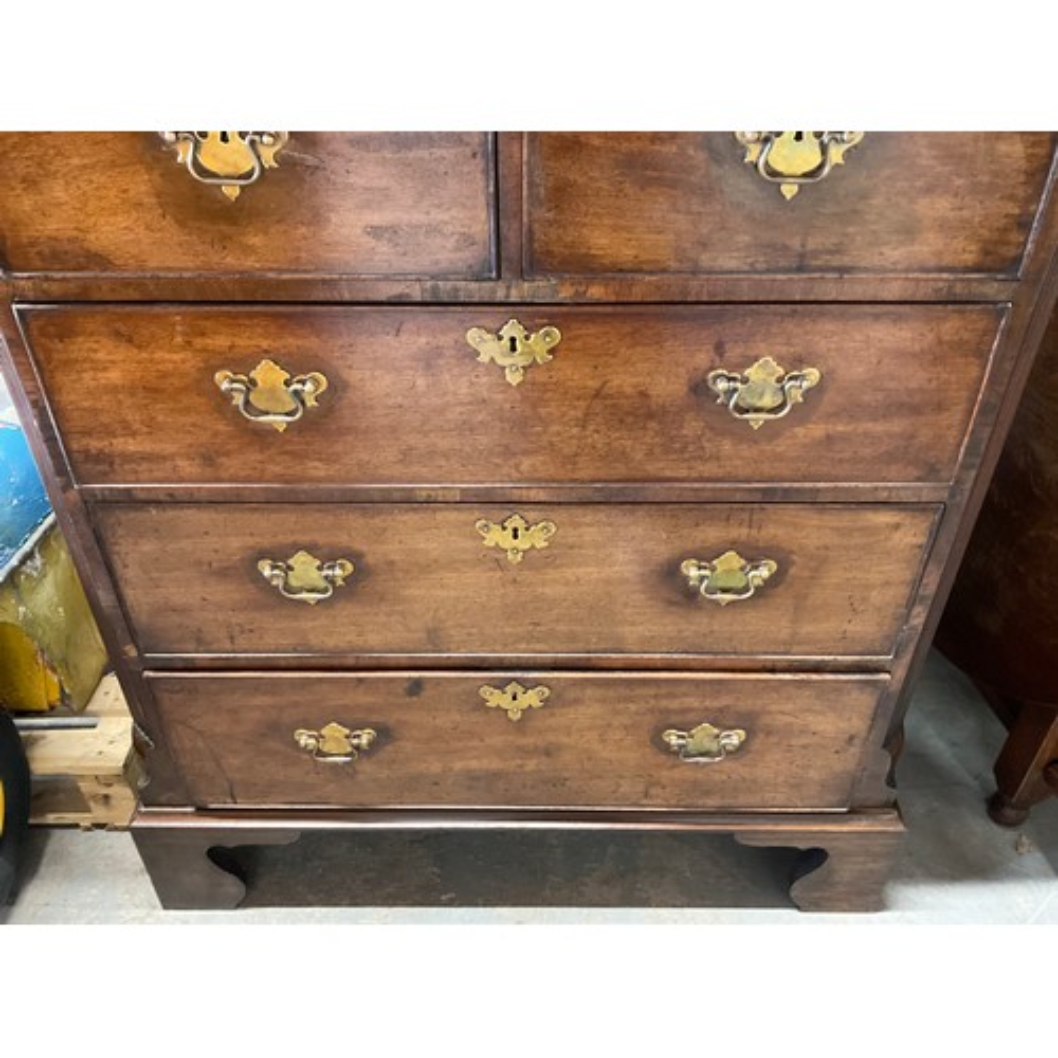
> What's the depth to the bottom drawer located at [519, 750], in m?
1.76 meters.
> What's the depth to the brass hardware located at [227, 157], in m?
1.35 meters.
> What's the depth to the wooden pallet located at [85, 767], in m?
1.93 meters.
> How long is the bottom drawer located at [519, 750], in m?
Looks like 0.82 meters.
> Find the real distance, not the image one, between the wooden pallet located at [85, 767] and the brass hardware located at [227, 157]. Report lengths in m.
Looks like 0.92 meters.
